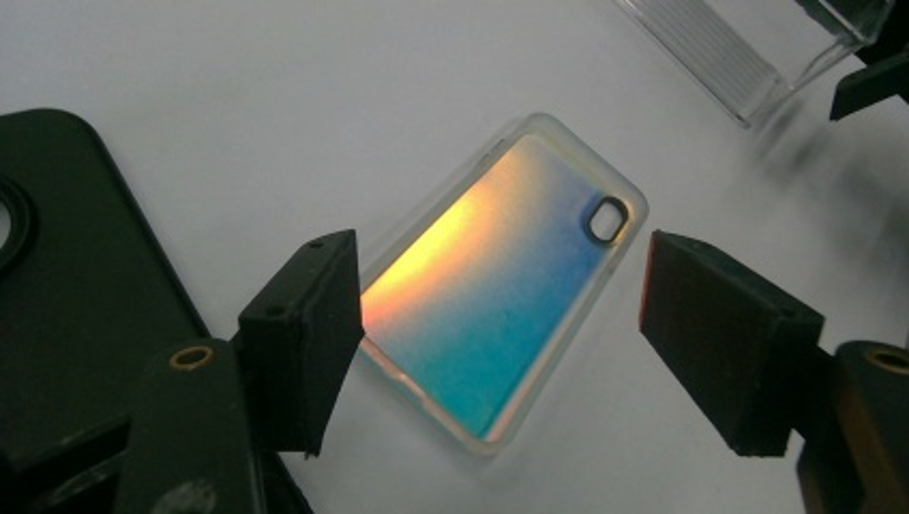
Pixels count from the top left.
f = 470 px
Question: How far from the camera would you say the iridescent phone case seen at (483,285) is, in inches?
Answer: 7.3 inches

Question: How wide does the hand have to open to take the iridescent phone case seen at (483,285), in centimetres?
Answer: 7.8 centimetres

